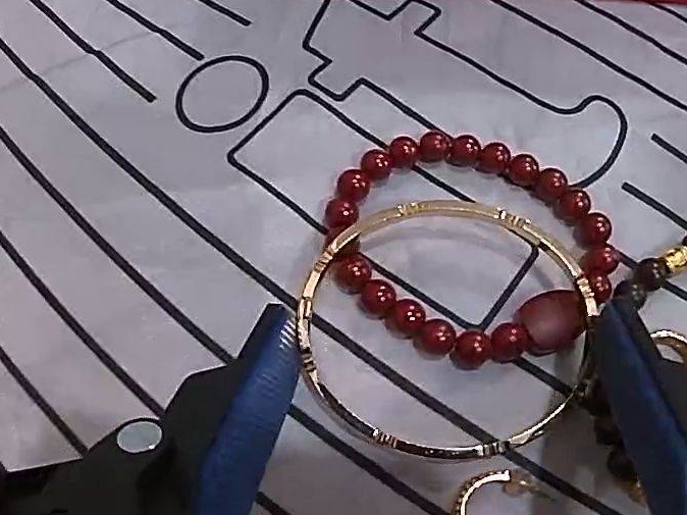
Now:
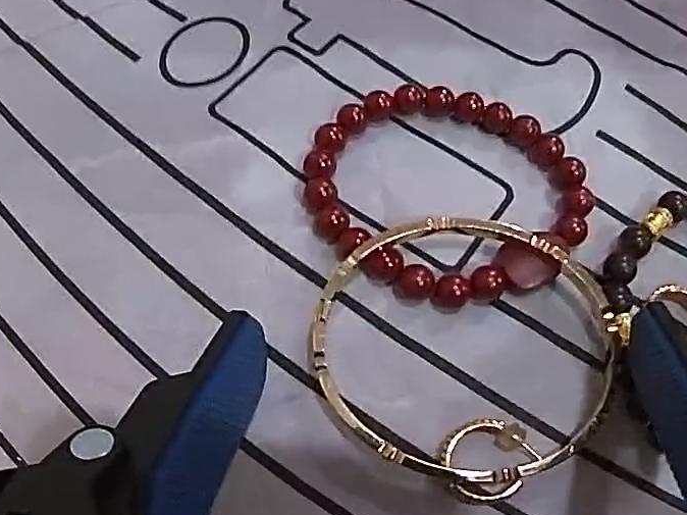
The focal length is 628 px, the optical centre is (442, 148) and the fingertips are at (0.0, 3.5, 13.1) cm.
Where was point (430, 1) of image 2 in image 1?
[453, 43]
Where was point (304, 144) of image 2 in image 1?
[325, 192]
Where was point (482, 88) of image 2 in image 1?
[508, 138]
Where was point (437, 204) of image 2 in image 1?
[461, 259]
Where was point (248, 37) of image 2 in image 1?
[267, 78]
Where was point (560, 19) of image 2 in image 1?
[585, 63]
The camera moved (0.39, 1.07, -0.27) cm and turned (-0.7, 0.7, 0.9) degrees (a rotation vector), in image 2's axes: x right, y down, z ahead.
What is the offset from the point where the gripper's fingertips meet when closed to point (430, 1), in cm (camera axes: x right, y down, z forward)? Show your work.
Same point in image 1: (453, 43)
Lens distortion: small
With the camera's turn undone = (453, 43) rotated by (0.7, -0.7, -0.9) degrees = (444, 35)
Parallax in y = 35 − 1 = 34 px
Pixels from centre = 35 − 148 = -113 px
Depth = (focal length × move down − pixels from centre × move ahead) ÷ parallax = (628 × 1.07 − (-113) × (-0.27)) ÷ 34 = (671.96 − 30.51) ÷ 34 = 641.45 ÷ 34 = 18.9 cm
Right of the camera = (x − centre x) × depth ÷ focal length = (430 − 442) × 18.9 ÷ 628 = -0.4 cm
Down from the camera = (y − centre y) × depth ÷ focal length = (1 − 148) × 18.9 ÷ 628 = -4.4 cm
Offset = (right, down, depth) − fingertips = (-0.4, -4.4, 18.9) − (0.0, 3.5, 13.1) = (-0.4, -7.9, 5.8) cm
Would closing now pinch that exact spot? no
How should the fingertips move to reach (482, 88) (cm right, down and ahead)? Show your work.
Same point in image 1: (508, 138)
Lens distortion: small
With the camera's turn undone = (508, 138) rotated by (0.7, -0.7, -0.9) degrees = (500, 129)
Parallax in y = 129 − 88 = 41 px
Pixels from centre = 129 − 148 = -19 px
Depth = (focal length × move down − pixels from centre × move ahead) ÷ parallax = (628 × 1.07 − (-19) × (-0.27)) ÷ 41 = (671.96 − 5.13) ÷ 41 = 666.83 ÷ 41 = 16.3 cm
Right of the camera = (x − centre x) × depth ÷ focal length = (482 − 442) × 16.3 ÷ 628 = 1.0 cm
Down from the camera = (y − centre y) × depth ÷ focal length = (88 − 148) × 16.3 ÷ 628 = -1.6 cm
Offset = (right, down, depth) − fingertips = (1.0, -1.6, 16.3) − (0.0, 3.5, 13.1) = (1.0, -5.1, 3.2) cm
Would closing now pinch that exact spot? no
